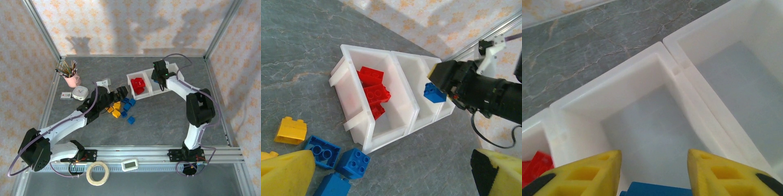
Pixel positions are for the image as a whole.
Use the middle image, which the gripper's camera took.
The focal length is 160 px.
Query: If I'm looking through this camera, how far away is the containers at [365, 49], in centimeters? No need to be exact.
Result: 30 centimeters.
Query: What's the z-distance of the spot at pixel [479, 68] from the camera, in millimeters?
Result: Its depth is about 280 millimeters.
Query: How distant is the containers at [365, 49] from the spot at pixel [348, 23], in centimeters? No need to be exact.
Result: Straight line: 18 centimeters.
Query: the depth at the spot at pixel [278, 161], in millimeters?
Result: It's about 77 millimeters away.
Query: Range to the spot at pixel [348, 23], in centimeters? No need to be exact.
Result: Maybe 42 centimeters.
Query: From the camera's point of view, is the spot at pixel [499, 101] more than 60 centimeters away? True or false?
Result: False.
